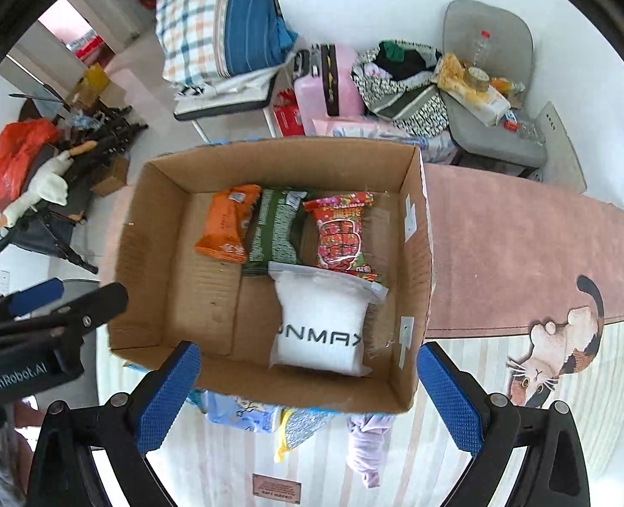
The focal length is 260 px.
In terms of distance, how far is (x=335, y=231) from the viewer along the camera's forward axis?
0.973 ft

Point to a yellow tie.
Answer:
(283, 438)

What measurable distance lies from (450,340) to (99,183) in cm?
203.5

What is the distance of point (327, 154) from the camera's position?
0.272 metres

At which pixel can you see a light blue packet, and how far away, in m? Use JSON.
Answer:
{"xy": [242, 411], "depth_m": 0.278}

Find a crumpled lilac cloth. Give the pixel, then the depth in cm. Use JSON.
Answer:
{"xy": [367, 442], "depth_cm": 26.3}

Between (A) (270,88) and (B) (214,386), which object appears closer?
(B) (214,386)

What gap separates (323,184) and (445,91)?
2.495 ft

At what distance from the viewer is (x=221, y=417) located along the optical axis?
0.276 metres

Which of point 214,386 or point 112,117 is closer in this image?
point 214,386

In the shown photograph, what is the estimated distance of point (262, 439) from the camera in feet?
0.964

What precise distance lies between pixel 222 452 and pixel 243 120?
60.40 inches

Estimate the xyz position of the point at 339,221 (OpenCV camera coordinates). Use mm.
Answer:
(31, -37, 299)

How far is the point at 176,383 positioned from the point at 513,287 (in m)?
0.404

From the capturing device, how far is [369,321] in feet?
1.013

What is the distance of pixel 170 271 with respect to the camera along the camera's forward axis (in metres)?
0.359

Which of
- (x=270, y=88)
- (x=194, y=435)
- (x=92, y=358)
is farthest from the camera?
(x=270, y=88)

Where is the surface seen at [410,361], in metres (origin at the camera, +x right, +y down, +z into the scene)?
(0.092, 0.098, 0.215)

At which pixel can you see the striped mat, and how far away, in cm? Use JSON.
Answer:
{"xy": [500, 383], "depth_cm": 26.6}

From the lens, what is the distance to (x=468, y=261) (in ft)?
1.027

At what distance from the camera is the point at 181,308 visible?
34.3cm
